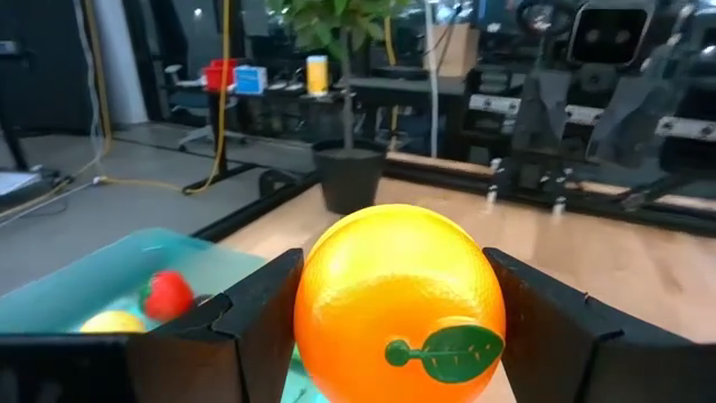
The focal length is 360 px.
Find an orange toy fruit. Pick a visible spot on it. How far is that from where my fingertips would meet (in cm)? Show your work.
Where the fingertips would meet: at (394, 268), depth ≈ 11.0 cm
Orange toy fruit: at (398, 318), depth ≈ 7.0 cm
Forward = object depth - fingertip depth = 7.0 - 11.0 = -4.0 cm
Right of the fingertips ≈ -0.3 cm
Down from the fingertips ≈ 0.3 cm
Straight-line distance = sqrt(forward^2 + right^2 + down^2) = sqrt((-4.0)^2 + (-0.3)^2 + 0.3^2) = 4.0 cm
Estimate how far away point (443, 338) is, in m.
0.068
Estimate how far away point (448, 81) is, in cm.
106.3
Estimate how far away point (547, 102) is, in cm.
27.3
